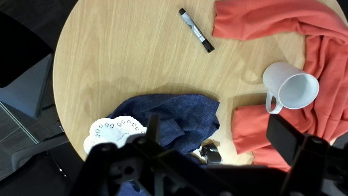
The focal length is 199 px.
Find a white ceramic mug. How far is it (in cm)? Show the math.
Position in the image: (291, 86)
Endpoints: (288, 63), (294, 109)
Size in pixels = √((294 − 288)² + (109 − 63)²) = 46 px
Actual size ≈ 11.7 cm
Distance = focal length × actual size / size in pixels = 199 × 11.7 / 46 = 50.6 cm
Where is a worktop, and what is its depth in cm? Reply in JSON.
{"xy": [122, 54], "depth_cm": 56.1}
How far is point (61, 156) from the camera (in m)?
1.101
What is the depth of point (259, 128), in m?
0.585
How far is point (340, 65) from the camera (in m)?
0.510
